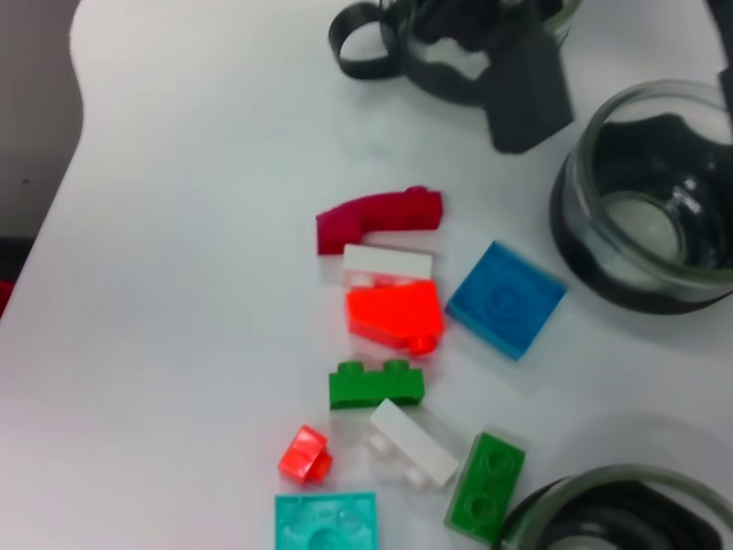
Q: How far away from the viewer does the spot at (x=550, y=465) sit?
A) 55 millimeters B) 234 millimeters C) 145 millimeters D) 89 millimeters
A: B
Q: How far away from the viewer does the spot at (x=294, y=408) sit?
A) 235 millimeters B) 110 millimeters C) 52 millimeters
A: A
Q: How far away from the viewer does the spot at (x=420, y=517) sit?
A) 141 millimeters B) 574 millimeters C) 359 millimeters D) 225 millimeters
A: D
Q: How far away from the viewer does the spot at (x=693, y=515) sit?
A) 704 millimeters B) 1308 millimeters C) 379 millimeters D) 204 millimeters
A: D
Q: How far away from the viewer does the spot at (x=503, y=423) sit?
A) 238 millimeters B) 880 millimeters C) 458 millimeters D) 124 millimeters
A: A
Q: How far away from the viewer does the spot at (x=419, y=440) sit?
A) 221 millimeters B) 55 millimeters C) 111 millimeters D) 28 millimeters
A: A
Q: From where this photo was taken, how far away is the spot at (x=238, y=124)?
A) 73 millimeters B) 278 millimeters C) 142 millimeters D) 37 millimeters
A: B
